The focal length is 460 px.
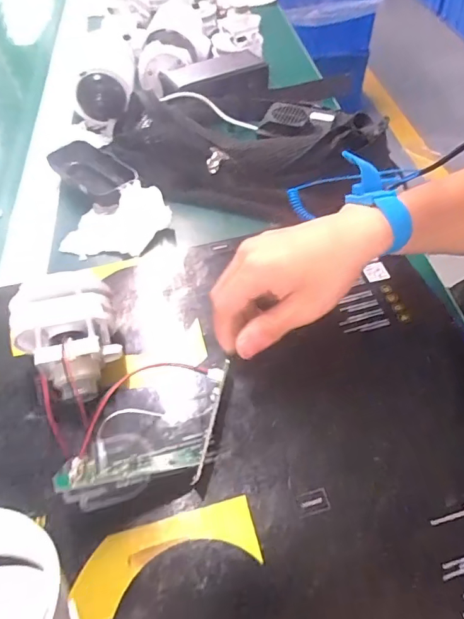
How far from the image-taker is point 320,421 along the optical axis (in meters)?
0.33

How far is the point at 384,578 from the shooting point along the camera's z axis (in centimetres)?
26.7

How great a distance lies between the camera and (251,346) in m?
0.31

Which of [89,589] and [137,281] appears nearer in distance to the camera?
[89,589]

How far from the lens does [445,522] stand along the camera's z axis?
283 millimetres

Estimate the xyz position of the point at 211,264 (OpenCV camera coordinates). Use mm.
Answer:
(-19, -41, 418)

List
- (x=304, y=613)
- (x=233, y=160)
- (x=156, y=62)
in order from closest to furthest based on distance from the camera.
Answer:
(x=304, y=613)
(x=233, y=160)
(x=156, y=62)

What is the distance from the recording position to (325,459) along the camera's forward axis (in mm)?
309

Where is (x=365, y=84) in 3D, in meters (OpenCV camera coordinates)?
(0.631, -1.067, 2.105)

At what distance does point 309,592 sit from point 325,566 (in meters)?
0.02

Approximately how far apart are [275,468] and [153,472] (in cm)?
7.9

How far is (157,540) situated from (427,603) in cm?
15.3

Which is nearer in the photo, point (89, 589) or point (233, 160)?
point (89, 589)

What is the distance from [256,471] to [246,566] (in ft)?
0.18

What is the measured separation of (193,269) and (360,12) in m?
1.73

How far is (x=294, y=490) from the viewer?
0.30 metres

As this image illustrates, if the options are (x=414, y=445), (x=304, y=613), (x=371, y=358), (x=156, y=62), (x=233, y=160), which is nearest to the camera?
(x=304, y=613)

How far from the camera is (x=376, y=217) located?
311 mm

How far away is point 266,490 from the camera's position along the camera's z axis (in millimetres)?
298

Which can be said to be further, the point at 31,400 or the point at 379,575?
the point at 31,400

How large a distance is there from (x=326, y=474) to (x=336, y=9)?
1840mm

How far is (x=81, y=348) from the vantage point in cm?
31.2

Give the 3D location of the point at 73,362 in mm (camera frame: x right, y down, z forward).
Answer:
(-106, 35, 313)
